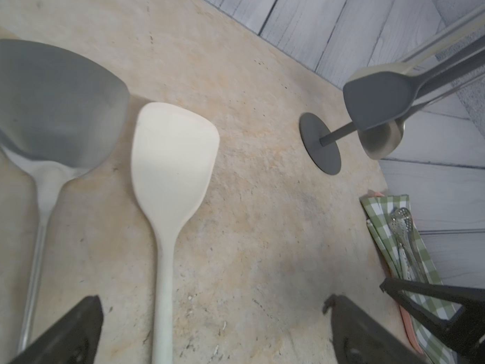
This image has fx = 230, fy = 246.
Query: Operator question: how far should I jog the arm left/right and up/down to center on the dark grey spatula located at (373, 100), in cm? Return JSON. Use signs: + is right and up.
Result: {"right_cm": 26.3, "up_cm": 1.1}
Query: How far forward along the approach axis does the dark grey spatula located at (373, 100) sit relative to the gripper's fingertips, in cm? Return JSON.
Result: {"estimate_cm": 32.0}
